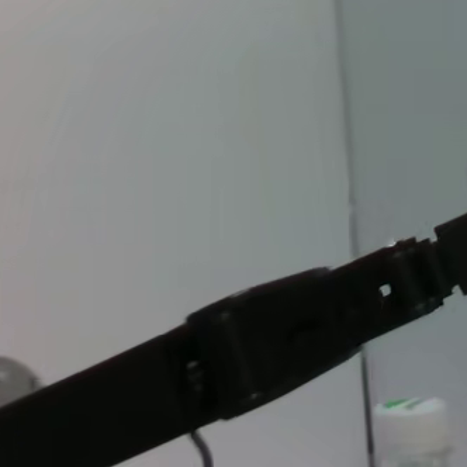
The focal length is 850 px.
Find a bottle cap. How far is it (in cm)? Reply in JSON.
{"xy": [408, 415], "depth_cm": 35.3}
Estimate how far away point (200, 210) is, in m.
0.819
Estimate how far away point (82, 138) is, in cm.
77.2
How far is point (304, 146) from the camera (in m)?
0.889
